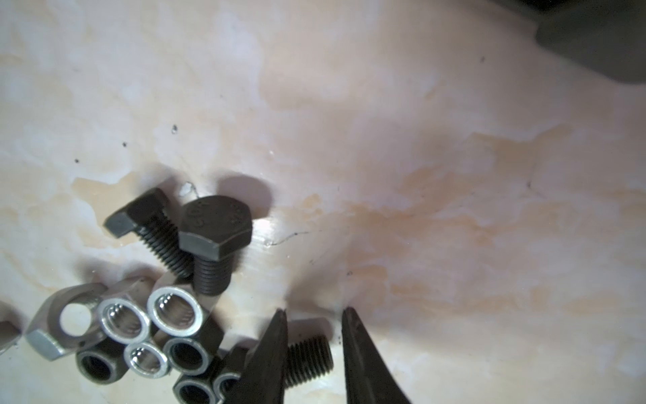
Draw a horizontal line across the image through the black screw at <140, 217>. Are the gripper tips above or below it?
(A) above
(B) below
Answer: (B) below
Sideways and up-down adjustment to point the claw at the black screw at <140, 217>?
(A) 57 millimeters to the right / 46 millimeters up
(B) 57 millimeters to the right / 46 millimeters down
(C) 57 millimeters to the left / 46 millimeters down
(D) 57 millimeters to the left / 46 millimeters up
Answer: (D) 57 millimeters to the left / 46 millimeters up
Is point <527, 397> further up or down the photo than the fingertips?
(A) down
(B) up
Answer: (A) down
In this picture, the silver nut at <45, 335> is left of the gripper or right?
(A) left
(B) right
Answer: (A) left
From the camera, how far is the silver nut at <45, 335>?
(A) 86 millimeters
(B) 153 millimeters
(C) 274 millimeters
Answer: (A) 86 millimeters
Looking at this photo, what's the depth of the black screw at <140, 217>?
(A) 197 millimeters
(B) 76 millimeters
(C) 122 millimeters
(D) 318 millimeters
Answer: (B) 76 millimeters
